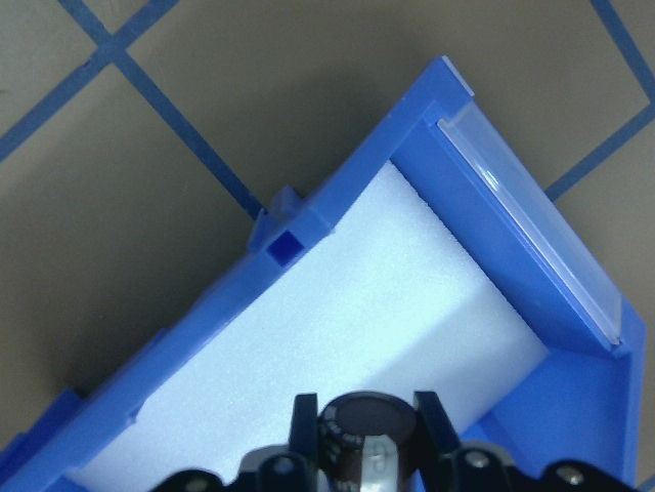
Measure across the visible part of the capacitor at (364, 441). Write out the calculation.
True size ≈ 2.5 cm
Edges: (319, 441), (412, 441)
Size in pixels = 412 − 319 = 93 px
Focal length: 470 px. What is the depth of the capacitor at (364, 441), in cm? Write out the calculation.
Depth = focal length × true size ÷ size in pixels = 470 × 2.5 ÷ 93 = 12.6 cm
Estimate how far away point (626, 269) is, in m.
0.326
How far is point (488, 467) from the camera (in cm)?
10.9
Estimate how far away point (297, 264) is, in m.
0.293
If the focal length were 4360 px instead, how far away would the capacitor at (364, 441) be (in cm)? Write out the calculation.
Depth = focal length × true size ÷ size in pixels = 4360 × 2.5 ÷ 93 = 117.2 cm
